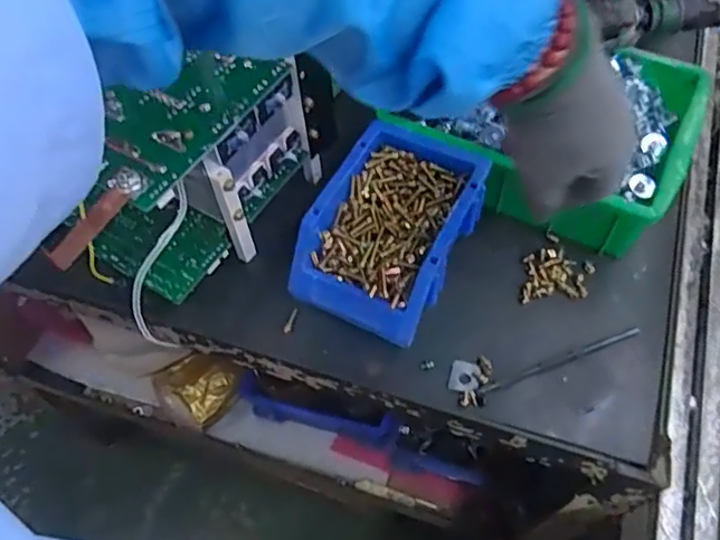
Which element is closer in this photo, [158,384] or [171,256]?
[171,256]

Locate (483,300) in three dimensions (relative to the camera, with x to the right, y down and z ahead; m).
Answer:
(0.100, 0.024, 0.498)

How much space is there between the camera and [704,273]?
515 millimetres

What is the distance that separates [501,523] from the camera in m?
0.761

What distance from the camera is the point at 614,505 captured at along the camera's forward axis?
0.471 metres

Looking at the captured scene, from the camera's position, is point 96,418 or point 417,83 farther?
point 96,418

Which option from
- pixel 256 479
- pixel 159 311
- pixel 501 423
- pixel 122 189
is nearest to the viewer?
pixel 122 189

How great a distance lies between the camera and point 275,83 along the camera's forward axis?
0.444 m

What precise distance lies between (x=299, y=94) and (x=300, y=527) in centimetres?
86.7

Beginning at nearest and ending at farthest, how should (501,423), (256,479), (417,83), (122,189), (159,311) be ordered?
(417,83), (122,189), (501,423), (159,311), (256,479)

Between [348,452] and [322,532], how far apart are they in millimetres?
361

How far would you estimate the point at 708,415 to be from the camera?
1.469 feet

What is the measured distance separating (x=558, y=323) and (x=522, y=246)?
7.5cm

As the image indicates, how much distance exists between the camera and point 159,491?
1156 millimetres

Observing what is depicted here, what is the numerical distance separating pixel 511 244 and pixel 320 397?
1.165 feet

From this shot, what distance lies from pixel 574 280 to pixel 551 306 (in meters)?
0.031

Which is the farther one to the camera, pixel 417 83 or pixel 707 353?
pixel 707 353

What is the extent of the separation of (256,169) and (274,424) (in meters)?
0.465

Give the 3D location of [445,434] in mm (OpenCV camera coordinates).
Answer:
(110, 211, 793)

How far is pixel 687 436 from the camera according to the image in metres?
0.444

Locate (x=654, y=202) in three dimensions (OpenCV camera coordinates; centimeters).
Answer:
(22.1, -5.0, 45.6)

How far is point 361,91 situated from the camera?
301mm

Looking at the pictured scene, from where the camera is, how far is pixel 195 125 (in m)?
0.428
